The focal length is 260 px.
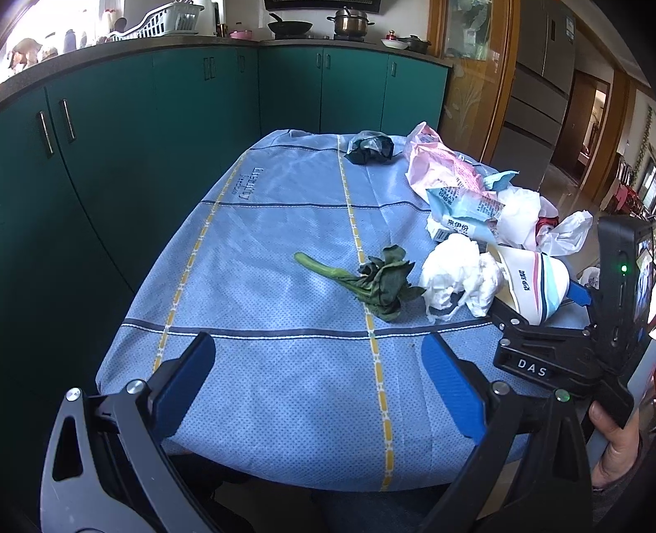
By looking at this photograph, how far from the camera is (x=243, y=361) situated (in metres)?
0.155

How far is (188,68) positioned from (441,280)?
0.982 metres

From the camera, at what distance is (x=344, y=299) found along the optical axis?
0.642ft

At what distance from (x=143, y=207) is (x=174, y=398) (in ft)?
2.349

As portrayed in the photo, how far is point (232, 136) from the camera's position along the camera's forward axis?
1.122 meters

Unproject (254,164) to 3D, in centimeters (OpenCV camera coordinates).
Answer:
(-10.9, -15.4, 35.1)

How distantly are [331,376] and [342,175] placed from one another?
0.278 metres

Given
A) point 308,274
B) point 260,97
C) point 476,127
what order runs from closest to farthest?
point 308,274
point 476,127
point 260,97

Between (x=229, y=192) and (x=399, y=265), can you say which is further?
(x=229, y=192)

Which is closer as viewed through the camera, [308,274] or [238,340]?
[238,340]

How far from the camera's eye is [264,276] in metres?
0.208

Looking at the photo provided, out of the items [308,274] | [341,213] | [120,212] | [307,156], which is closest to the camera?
[308,274]

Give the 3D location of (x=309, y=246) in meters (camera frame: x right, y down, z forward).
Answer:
(-0.018, -0.019, 0.238)

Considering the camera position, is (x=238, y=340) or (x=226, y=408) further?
(x=238, y=340)

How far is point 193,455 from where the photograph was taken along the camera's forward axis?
0.113 m

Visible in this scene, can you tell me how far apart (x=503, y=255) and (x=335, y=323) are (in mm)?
160

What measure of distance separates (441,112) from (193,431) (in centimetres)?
199.6

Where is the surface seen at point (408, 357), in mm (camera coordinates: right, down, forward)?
(57, 64, 165)

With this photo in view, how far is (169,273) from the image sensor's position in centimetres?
19.5

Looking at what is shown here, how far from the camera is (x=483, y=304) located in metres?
0.170

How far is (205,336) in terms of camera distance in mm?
98

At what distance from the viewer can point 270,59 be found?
47.06 inches

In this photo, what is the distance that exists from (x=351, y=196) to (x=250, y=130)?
139.8 centimetres
